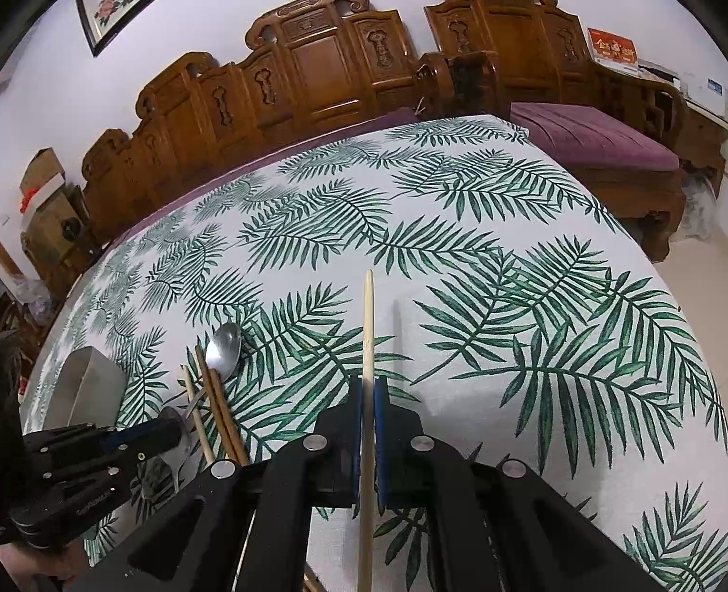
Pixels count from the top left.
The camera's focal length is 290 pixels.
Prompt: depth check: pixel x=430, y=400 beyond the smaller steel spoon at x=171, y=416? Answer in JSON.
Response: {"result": false}

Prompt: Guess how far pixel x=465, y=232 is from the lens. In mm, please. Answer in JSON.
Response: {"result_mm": 234}

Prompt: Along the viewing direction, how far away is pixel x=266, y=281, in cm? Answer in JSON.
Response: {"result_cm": 26.6}

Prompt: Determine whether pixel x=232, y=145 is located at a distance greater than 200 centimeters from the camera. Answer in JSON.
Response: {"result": false}

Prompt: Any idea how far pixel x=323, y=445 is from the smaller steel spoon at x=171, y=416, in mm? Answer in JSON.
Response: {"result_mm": 179}

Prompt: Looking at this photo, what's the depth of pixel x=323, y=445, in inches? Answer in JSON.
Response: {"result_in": 3.0}

